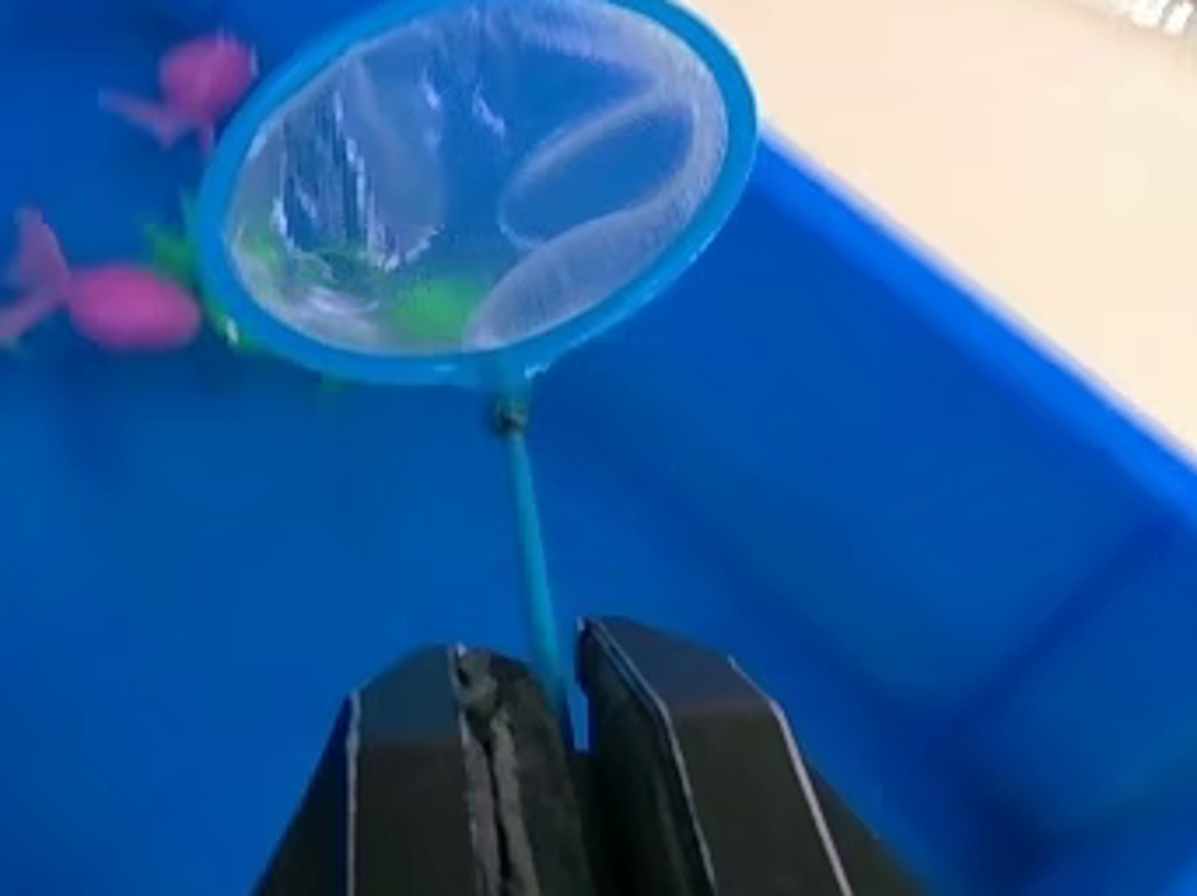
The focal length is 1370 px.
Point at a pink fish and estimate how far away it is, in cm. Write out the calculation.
Pixel: (204, 75)
Edge pixels: (150, 131), (212, 33)
Size in pixels = √((212 - 150)² + (131 - 33)²) = 116 px
Physical size ≈ 2.6 cm
Distance = focal length × physical size / size in pixels = 1370 × 2.6 / 116 = 30.7 cm
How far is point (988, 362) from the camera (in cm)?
21.9
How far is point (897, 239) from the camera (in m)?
0.230
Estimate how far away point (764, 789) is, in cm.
6.8
